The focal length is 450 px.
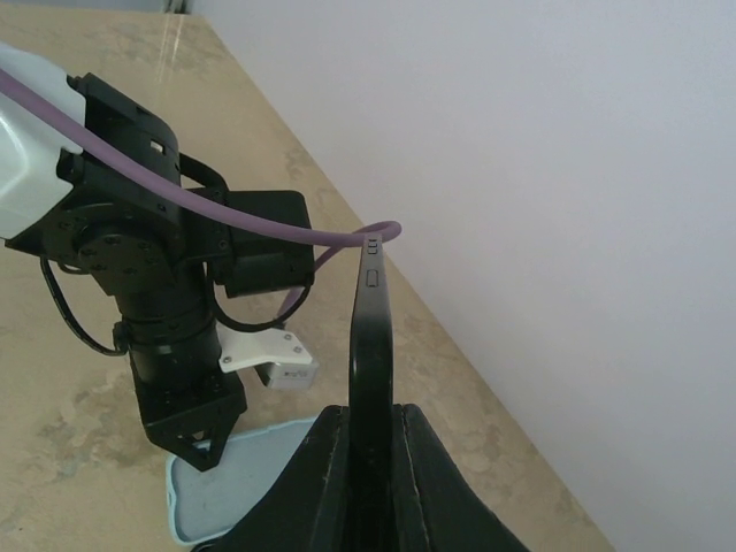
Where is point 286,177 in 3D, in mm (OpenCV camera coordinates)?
(-112, -132, 622)

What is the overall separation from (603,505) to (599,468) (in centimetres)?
5.7

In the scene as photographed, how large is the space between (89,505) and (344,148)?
48.4cm

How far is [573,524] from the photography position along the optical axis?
55.2cm

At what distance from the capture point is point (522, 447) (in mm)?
578

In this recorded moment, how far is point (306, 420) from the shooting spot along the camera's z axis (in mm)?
451

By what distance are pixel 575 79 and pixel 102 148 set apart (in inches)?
15.40

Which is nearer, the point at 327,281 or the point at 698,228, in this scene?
the point at 698,228

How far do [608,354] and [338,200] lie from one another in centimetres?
39.5

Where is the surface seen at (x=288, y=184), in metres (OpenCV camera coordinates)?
(-0.109, -0.122, 0.615)

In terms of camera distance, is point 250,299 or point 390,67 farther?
point 390,67

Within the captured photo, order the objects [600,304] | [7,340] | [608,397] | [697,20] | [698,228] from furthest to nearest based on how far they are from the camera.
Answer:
1. [608,397]
2. [600,304]
3. [698,228]
4. [7,340]
5. [697,20]

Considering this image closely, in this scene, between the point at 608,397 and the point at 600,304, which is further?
the point at 608,397

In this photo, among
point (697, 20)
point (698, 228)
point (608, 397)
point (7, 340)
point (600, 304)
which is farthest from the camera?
point (608, 397)

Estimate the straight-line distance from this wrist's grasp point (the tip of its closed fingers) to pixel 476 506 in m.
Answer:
0.041

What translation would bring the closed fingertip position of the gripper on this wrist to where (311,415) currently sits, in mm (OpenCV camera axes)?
(-59, 111, 362)

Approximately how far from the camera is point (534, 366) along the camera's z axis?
1.800 feet

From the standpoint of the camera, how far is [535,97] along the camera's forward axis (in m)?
0.434

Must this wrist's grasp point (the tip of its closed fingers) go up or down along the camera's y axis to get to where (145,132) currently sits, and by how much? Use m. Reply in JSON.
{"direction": "up", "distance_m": 0.104}

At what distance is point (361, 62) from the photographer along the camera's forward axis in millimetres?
551

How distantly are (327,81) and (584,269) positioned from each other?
400 millimetres

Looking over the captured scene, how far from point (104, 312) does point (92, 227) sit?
25.0cm

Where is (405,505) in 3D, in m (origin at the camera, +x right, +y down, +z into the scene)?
(0.005, 0.031, 0.060)

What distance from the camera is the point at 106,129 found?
0.205 meters

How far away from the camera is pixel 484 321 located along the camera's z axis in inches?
22.58

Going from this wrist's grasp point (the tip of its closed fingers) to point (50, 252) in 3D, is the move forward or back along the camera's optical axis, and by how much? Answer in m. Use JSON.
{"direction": "forward", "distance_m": 0.108}

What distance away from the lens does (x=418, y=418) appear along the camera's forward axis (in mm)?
84
